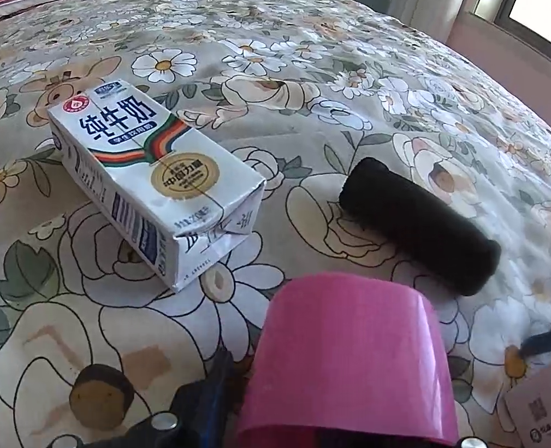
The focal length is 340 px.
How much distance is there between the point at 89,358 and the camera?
10.1 centimetres

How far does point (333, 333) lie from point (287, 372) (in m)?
0.02

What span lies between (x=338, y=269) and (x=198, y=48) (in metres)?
0.32

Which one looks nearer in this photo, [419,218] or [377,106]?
[419,218]

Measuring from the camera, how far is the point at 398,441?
0.06m

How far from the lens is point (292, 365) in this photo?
77mm

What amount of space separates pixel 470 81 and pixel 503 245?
0.49 metres

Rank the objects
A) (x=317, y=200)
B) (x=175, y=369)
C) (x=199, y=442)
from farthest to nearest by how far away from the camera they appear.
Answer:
1. (x=317, y=200)
2. (x=175, y=369)
3. (x=199, y=442)

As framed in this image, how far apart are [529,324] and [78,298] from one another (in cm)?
24.0

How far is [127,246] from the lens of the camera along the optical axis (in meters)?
0.14

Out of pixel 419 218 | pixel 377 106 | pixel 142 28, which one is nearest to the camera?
pixel 419 218

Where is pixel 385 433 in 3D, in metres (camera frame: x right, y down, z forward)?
(0.025, 0.045, 0.060)

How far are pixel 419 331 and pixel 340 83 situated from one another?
0.978ft

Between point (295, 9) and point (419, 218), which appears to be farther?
point (295, 9)

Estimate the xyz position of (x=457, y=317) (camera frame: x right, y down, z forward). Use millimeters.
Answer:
(92, 44, 145)

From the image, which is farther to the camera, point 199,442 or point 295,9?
point 295,9

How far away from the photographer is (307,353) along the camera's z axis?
3.10 inches

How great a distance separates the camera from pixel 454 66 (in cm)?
57.0

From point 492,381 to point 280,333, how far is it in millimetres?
121

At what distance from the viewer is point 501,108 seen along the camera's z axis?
0.46 meters

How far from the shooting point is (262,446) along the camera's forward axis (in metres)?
0.08

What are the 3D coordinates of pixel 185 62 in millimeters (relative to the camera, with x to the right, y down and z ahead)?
(-89, -166, 303)

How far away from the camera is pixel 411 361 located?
0.07 meters
